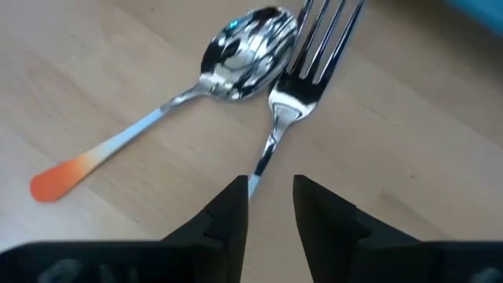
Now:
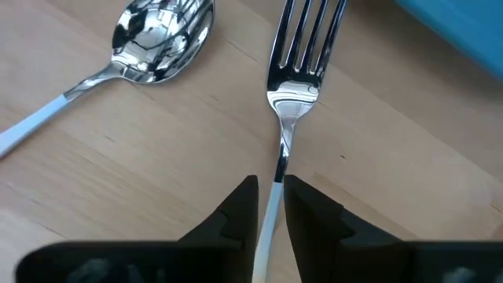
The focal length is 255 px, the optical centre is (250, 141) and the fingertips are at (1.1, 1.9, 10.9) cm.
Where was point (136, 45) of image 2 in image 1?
[224, 67]
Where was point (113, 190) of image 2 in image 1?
[186, 189]
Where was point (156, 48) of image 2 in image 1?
[242, 69]
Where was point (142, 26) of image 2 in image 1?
[235, 51]
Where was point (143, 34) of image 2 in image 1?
[231, 57]
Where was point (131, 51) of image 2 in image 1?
[220, 74]
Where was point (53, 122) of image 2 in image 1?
[148, 131]
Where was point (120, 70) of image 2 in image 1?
[209, 88]
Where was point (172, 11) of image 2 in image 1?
[262, 36]
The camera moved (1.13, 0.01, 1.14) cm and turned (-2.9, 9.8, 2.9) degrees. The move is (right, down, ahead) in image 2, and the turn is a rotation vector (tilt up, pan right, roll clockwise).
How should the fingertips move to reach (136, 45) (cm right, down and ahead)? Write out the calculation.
Match in image 1: (224, 67)
Lens distortion: small
Corrected for the turn = (224, 67) rotated by (2.9, -9.8, -2.9) degrees = (174, 53)
Parallax in x = 174 − 136 = 38 px
Pixels from centre = 174 − 250 = -76 px
Depth = (focal length × move right − pixels from centre × move ahead) ÷ parallax = (255 × 1.13 − (-76) × 1.14) ÷ 38 = (288.15 − (-86.64)) ÷ 38 = 374.79 ÷ 38 = 9.9 cm
Right of the camera = (x − centre x) × depth ÷ focal length = (136 − 250) × 9.9 ÷ 255 = -4.4 cm
Down from the camera = (y − centre y) × depth ÷ focal length = (45 − 141) × 9.9 ÷ 255 = -3.7 cm
From the fingertips = (right, down, depth) − fingertips = (-4.4, -3.7, 9.9) − (1.1, 1.9, 10.9) = (-5.5, -5.6, -1.0) cm
Would the fingertips close on that exact spot? no
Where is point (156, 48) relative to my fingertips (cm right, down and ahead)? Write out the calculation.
Match in image 1: (242, 69)
Lens distortion: small
Corrected for the turn = (242, 69) rotated by (2.9, -9.8, -2.9) degrees = (193, 55)
Parallax in x = 193 − 156 = 37 px
Pixels from centre = 193 − 250 = -57 px
Depth = (focal length × move right − pixels from centre × move ahead) ÷ parallax = (255 × 1.13 − (-57) × 1.14) ÷ 37 = (288.15 − (-64.98)) ÷ 37 = 353.13 ÷ 37 = 9.5 cm
Right of the camera = (x − centre x) × depth ÷ focal length = (156 − 250) × 9.5 ÷ 255 = -3.5 cm
Down from the camera = (y − centre y) × depth ÷ focal length = (48 − 141) × 9.5 ÷ 255 = -3.5 cm
From the fingertips = (right, down, depth) − fingertips = (-3.5, -3.5, 9.5) − (1.1, 1.9, 10.9) = (-4.6, -5.4, -1.4) cm
Would the fingertips close on that exact spot? no
